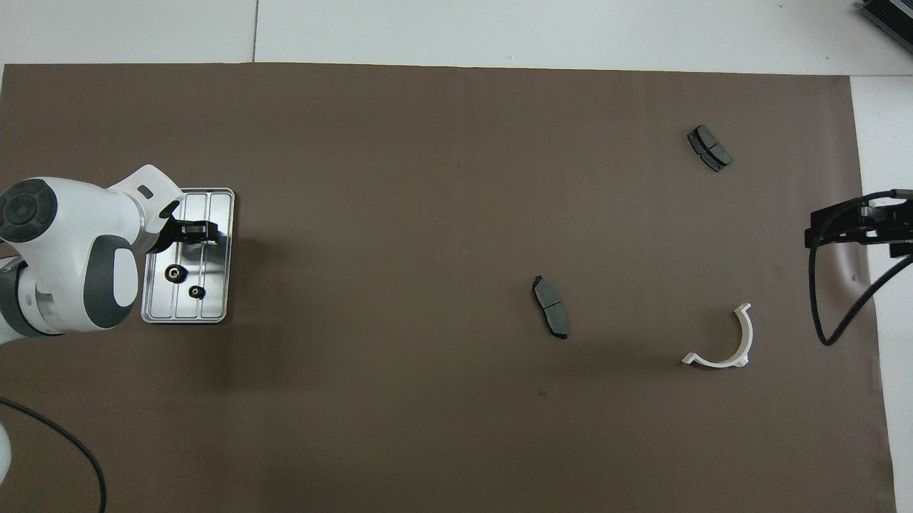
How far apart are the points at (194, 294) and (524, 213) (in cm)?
60.0
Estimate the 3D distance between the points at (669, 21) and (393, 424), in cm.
92.5
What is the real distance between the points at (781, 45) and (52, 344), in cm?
144.8
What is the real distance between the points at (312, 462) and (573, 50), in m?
0.889
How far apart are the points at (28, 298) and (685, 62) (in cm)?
108.3
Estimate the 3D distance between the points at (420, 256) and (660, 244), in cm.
43.7
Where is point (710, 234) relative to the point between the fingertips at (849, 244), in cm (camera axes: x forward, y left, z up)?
35.0, -2.9, 2.6
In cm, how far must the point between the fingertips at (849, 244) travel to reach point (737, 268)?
35.4
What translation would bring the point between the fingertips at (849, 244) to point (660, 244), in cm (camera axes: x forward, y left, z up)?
34.9, 6.3, 0.8
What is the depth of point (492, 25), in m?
0.949
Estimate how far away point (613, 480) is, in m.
0.831
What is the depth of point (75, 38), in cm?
94.0
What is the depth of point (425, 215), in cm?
89.3
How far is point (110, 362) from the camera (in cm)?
84.4
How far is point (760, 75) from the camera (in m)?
0.933
